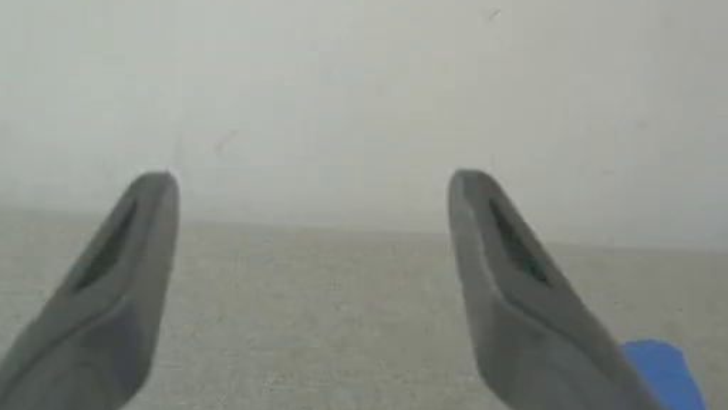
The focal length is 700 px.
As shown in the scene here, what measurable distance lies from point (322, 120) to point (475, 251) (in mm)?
480

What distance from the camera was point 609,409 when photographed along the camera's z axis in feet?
0.23

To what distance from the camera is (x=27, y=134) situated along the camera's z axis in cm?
54.3

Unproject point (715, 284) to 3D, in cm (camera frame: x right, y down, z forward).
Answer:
(22.1, 4.9, 46.2)

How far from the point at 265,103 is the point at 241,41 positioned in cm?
5.4

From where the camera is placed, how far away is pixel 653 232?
25.94 inches

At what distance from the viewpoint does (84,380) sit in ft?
0.25

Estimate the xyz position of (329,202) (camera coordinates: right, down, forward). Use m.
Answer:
(-0.031, -0.002, 0.605)

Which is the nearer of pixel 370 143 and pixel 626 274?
pixel 626 274

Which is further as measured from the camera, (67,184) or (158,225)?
(67,184)

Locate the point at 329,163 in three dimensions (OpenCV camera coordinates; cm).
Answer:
(-3.0, -3.4, 58.4)

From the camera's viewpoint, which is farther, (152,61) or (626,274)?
(152,61)

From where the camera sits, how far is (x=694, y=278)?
1.526 feet

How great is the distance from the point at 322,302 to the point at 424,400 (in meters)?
0.08

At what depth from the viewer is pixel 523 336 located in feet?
0.26

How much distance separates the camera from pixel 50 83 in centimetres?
52.2

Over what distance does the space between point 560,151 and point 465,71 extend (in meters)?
0.12

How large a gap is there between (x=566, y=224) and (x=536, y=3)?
210 mm

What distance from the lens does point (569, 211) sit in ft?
2.09

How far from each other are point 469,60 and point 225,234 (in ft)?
0.78

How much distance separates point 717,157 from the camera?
62.2 cm

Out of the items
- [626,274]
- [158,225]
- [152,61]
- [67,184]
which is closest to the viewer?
[158,225]

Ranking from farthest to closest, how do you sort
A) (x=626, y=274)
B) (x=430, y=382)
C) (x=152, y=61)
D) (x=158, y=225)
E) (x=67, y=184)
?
(x=67, y=184), (x=152, y=61), (x=626, y=274), (x=430, y=382), (x=158, y=225)
